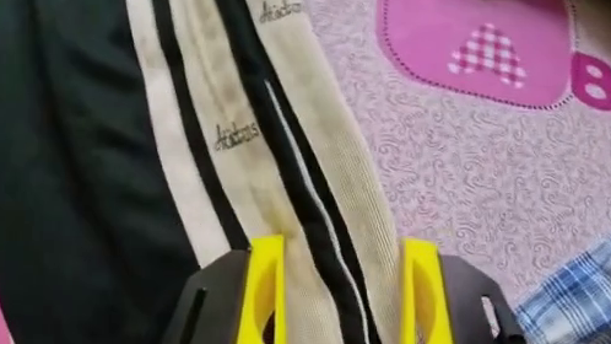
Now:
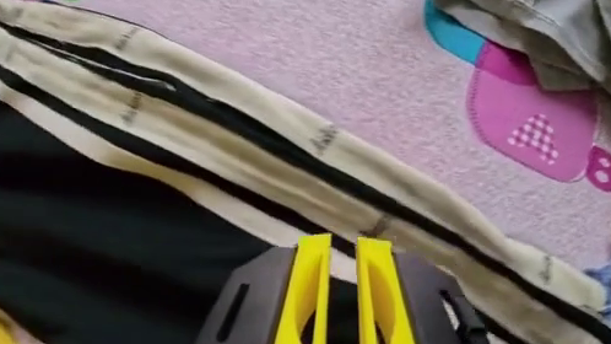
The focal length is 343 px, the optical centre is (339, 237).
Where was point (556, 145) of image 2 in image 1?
[520, 61]
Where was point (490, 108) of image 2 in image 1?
[412, 33]
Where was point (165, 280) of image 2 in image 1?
[66, 343]
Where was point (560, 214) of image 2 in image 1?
[548, 154]
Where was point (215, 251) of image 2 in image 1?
[100, 301]
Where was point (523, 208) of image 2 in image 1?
[491, 157]
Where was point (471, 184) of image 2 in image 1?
[406, 141]
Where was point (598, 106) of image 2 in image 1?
out of view
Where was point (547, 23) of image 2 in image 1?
out of view
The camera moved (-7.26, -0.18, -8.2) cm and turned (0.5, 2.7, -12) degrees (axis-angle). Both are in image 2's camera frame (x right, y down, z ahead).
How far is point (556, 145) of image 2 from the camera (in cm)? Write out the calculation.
Same point in image 1: (520, 61)
Lens distortion: too large to triangulate
Depth ≈ 27.9 cm
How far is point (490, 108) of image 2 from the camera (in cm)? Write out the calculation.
Same point in image 1: (412, 33)
Lens distortion: too large to triangulate
Depth ≈ 28.0 cm
